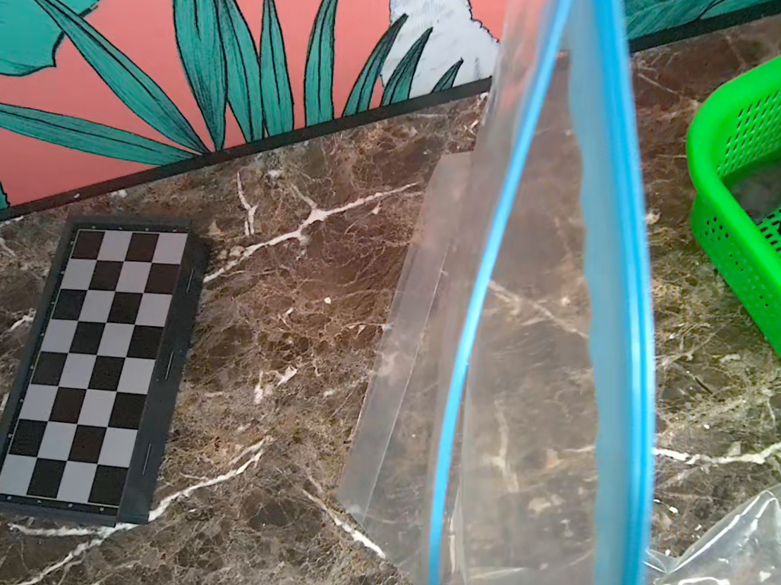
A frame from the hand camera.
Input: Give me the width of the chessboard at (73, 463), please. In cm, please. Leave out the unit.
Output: 13.2
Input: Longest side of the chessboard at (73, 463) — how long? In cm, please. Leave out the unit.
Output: 24.4
